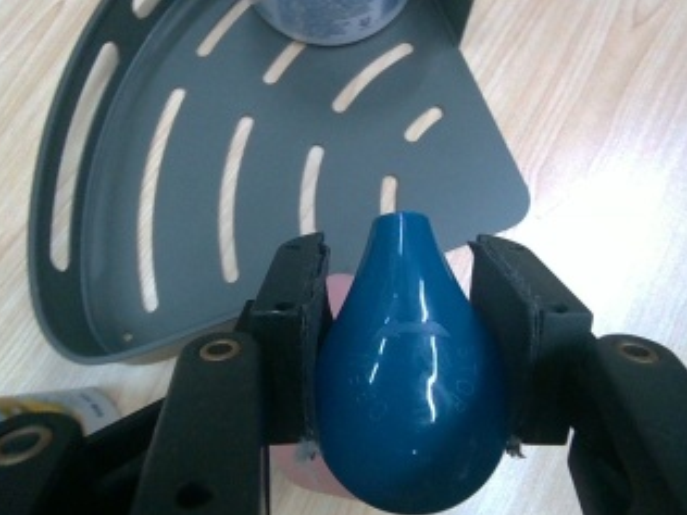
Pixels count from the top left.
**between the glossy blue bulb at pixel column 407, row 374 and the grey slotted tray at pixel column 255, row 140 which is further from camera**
the grey slotted tray

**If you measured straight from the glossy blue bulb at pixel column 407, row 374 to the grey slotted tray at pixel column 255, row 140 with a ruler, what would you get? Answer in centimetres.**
approximately 19.1 centimetres

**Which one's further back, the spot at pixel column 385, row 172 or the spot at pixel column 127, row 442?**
the spot at pixel column 385, row 172

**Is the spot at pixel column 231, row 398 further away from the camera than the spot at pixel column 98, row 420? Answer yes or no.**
no

